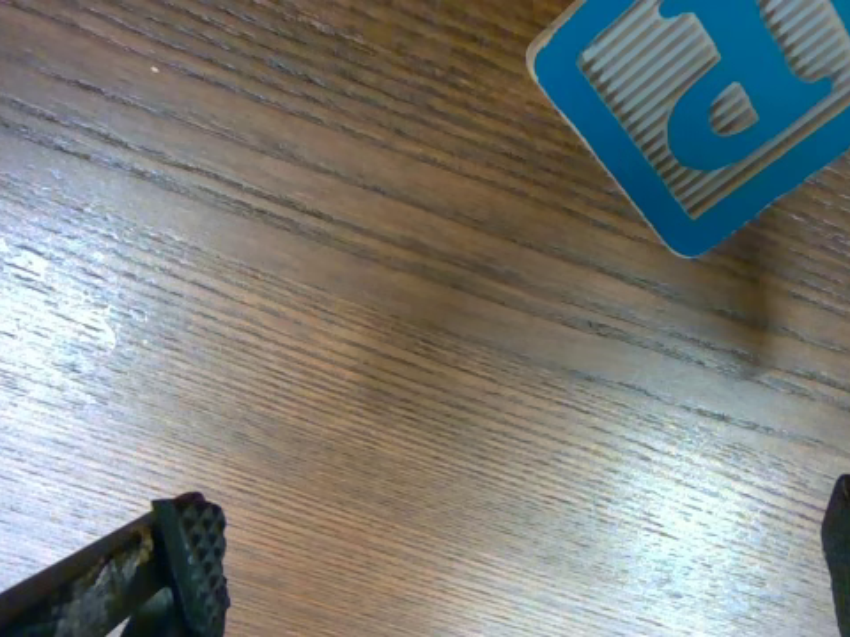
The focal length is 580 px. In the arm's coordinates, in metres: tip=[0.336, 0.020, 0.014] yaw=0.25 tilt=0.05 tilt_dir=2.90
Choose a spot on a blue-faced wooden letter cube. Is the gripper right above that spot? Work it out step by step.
Blue-faced wooden letter cube: at (719, 94)
Where the gripper would land: (507, 435)
Error right in the image: about 0.023 m
Error up in the image: about 0.067 m
Image right, in the arm's axes = (cos(yaw), sin(yaw)) = (cos(0.25), sin(0.25)) = (0.969, 0.247)
Image up, in the arm's axes = (-sin(yaw), cos(yaw)) = (-0.247, 0.969)
Move = error right * image right + error up * image up = 0.023 * (0.969, 0.247) + 0.067 * (-0.247, 0.969) = (0.006, 0.071) m
Target = tip + move = (0.336, 0.020) + (0.006, 0.071) = (0.342, 0.091) m
Length of the move = sqrt(0.006^2 + 0.071^2) = 0.071 m
Lined up (within 0.02 m)? 0.071 >= 0.02, so no
